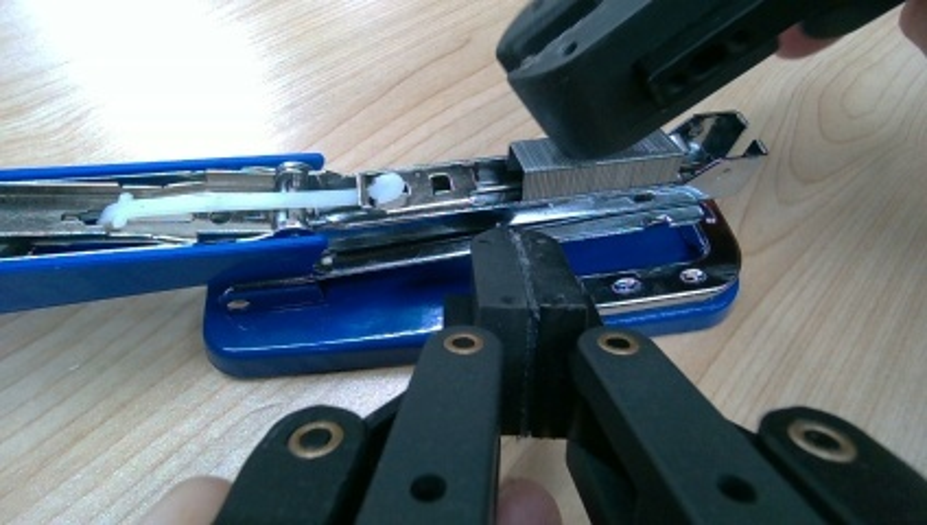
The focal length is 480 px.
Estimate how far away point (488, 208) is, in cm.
10.3
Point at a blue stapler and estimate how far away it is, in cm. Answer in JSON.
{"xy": [280, 232], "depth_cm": 9.5}
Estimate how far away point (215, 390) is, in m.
0.107
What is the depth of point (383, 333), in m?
0.107
